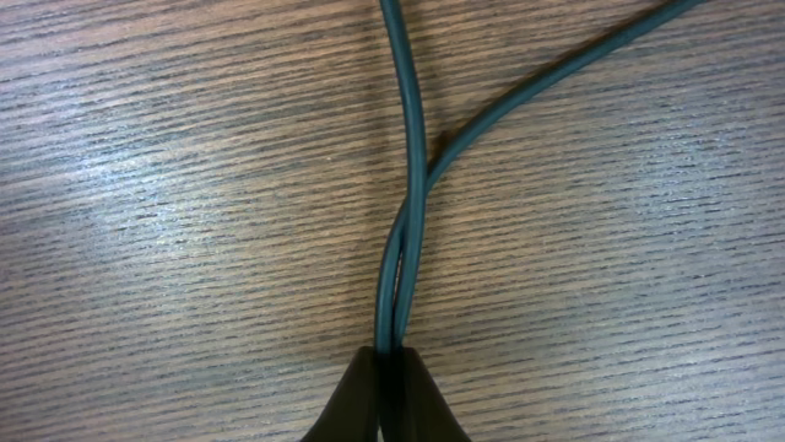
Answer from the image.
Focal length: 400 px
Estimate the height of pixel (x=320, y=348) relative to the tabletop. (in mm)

It's 0 millimetres up.

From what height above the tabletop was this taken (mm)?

The camera is at 94 millimetres.

